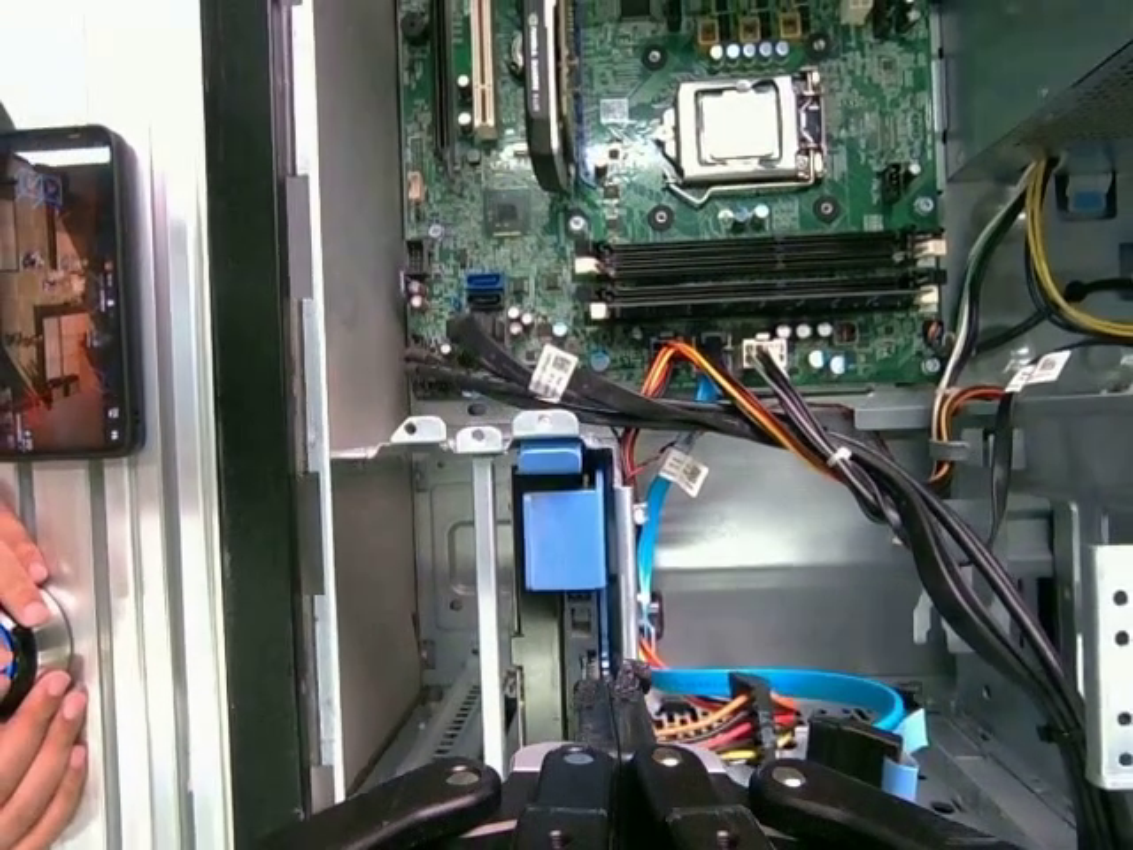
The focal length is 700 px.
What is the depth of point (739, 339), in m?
0.316
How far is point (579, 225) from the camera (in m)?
0.323
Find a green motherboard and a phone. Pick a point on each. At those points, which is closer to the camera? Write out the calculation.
Green motherboard: at (832, 75), depth ≈ 31.7 cm
Phone: at (68, 362), depth ≈ 34.9 cm
Depths: 31.7 < 34.9
Closer: green motherboard
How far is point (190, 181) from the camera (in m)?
0.355
